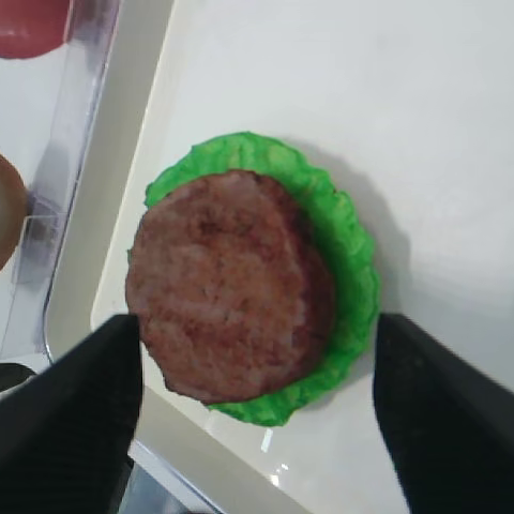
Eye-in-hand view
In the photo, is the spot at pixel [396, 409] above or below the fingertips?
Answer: below
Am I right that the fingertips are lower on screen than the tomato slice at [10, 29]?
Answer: yes
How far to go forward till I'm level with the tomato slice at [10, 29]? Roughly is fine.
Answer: 16 centimetres
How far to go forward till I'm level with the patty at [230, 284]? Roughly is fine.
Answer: 6 centimetres
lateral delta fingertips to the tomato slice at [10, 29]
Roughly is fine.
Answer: 11 centimetres to the left
